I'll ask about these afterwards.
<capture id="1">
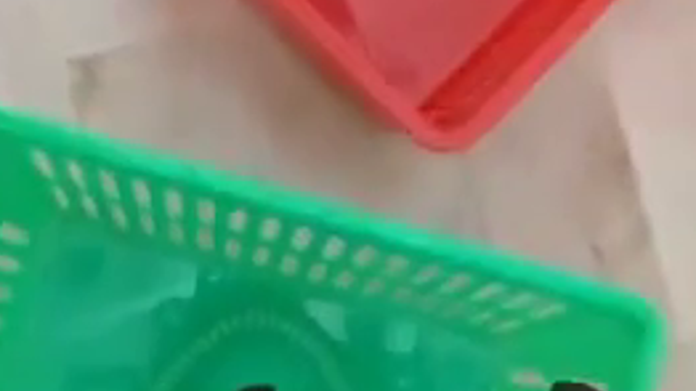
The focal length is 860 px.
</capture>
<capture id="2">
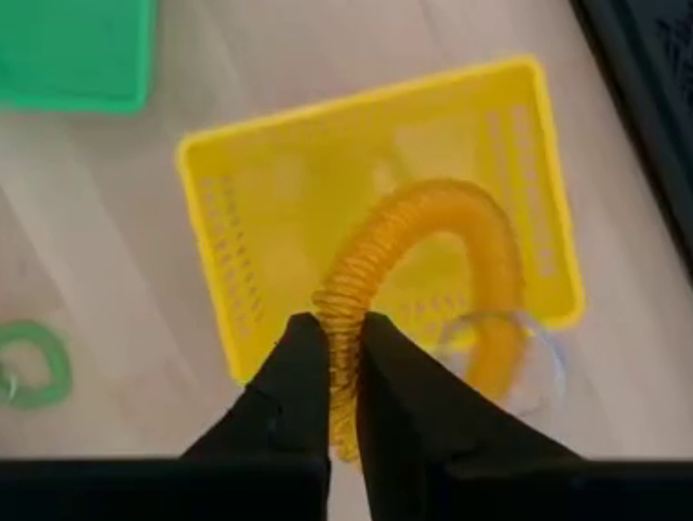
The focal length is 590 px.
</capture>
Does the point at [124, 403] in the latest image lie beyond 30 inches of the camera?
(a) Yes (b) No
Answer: b
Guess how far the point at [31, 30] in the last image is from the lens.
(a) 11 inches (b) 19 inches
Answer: a
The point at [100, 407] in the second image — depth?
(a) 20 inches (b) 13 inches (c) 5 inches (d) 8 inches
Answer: b
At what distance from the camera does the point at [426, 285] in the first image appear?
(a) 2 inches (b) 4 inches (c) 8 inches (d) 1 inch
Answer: c
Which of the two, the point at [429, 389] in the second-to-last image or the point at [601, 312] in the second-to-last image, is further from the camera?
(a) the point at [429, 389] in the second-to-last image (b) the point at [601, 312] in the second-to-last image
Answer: a
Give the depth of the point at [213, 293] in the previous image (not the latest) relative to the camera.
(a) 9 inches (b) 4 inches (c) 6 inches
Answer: a
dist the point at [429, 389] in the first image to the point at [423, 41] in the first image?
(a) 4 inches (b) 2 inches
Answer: a
